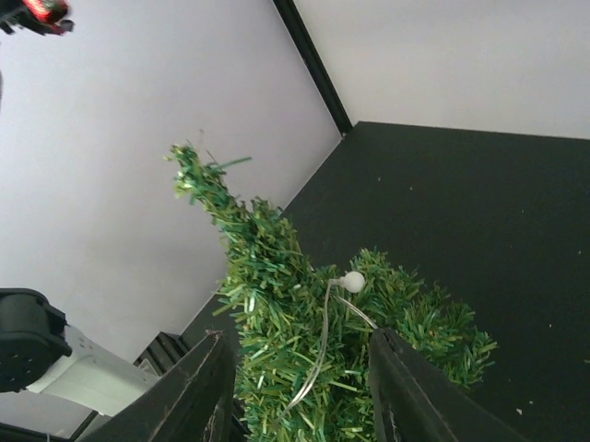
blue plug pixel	not in frame
true distance pixel x=475, y=275 to pixel x=416, y=185	24.5 centimetres
farther object (the tree @ x=277, y=276 | pixel x=367, y=166)	pixel x=367, y=166
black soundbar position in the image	not found
nearer item, pixel x=30, y=133 vs the white bulb @ x=351, y=281	the white bulb @ x=351, y=281
